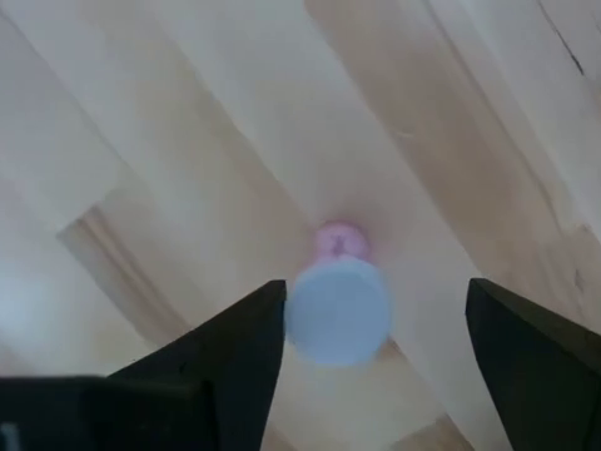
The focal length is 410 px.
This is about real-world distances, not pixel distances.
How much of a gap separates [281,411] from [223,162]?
109 millimetres

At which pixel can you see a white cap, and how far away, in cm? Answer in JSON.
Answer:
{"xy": [336, 307], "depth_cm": 9.6}

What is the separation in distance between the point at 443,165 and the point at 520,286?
56 mm

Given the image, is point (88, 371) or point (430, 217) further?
point (88, 371)

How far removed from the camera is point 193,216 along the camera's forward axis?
16.1cm

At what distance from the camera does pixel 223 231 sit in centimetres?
16.1

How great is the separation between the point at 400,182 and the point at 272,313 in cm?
8.0

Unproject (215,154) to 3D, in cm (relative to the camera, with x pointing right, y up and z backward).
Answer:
(-3.1, 2.6, -15.4)

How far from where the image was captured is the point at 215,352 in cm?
6.7

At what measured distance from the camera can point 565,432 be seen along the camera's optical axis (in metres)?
0.062

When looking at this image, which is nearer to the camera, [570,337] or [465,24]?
[570,337]

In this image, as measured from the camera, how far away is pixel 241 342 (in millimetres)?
71

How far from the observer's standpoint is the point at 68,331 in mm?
183

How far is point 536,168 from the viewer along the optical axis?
137 mm

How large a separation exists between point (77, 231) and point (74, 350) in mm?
54

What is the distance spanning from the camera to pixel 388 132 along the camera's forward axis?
0.466 ft

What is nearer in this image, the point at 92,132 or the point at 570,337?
the point at 570,337

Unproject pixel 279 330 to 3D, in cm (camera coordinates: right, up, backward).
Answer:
(-0.4, -2.4, -9.4)
